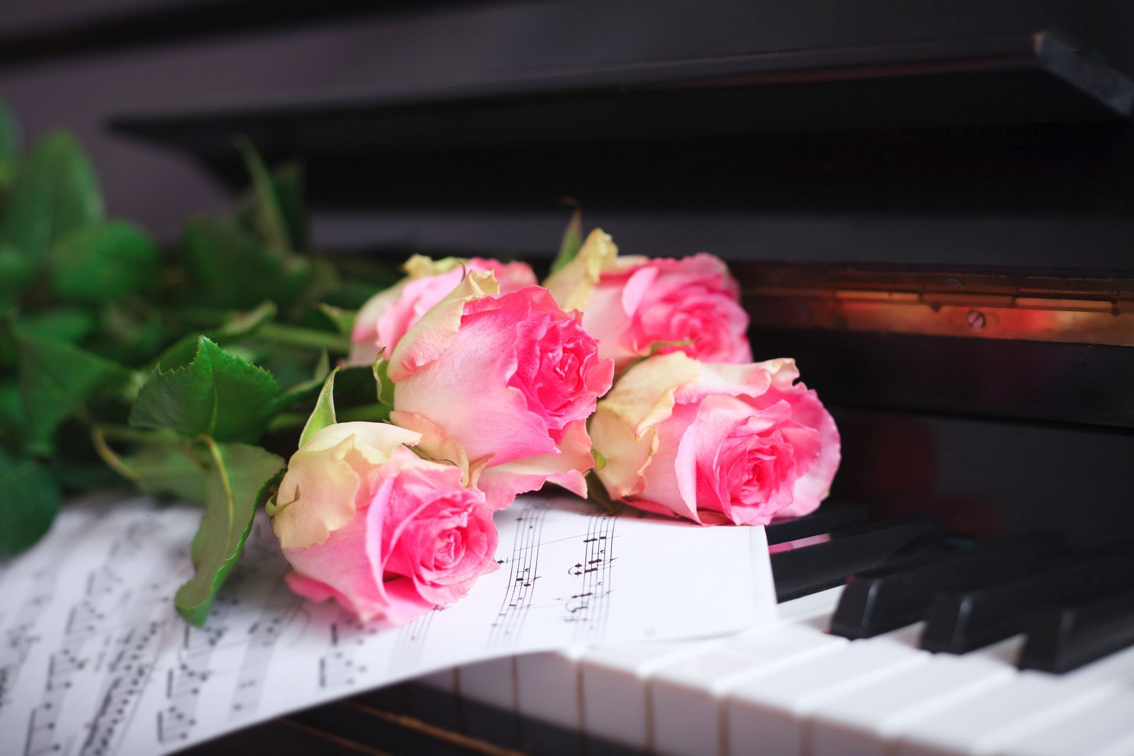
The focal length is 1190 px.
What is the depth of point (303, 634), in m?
0.32
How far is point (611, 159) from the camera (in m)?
0.43
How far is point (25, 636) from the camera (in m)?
0.36
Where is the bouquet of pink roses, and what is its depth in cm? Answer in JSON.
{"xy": [541, 420], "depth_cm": 30.0}
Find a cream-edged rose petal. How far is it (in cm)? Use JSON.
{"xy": [331, 478], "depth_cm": 29.4}
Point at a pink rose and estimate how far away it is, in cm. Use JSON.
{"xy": [716, 441], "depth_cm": 32.4}
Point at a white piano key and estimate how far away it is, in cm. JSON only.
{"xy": [550, 687], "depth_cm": 30.2}
